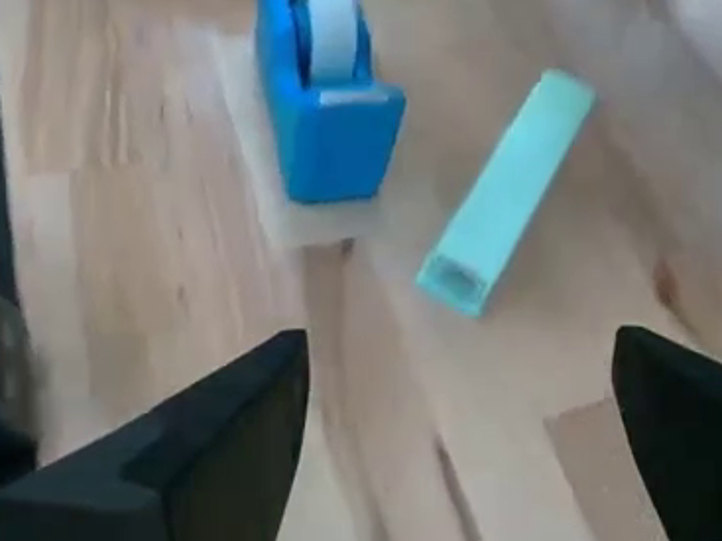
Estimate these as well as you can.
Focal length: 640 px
Of the point at <522, 412> and the point at <567, 258>, the more remote from the camera is the point at <567, 258>.
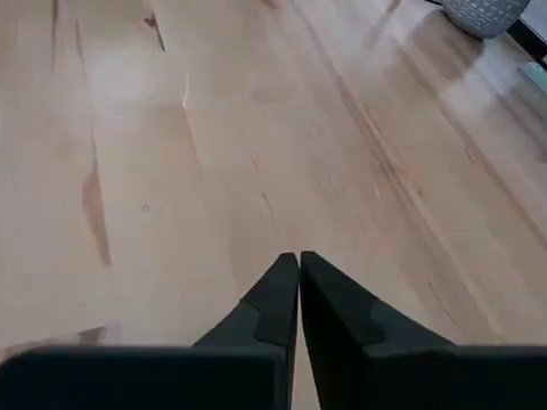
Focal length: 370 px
Of the point at <307, 223> and the point at <103, 187>, the more remote from the camera is the point at <307, 223>.
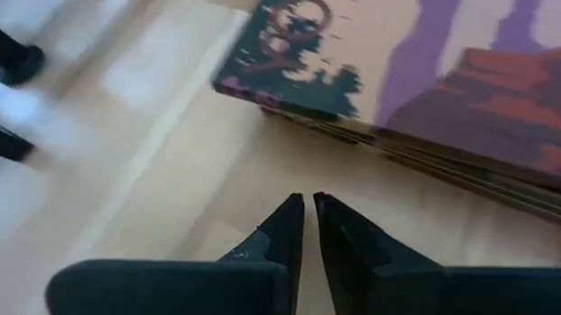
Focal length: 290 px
Of the point at <135, 232> and the point at <36, 101>, the more remote from the camera is the point at <36, 101>.
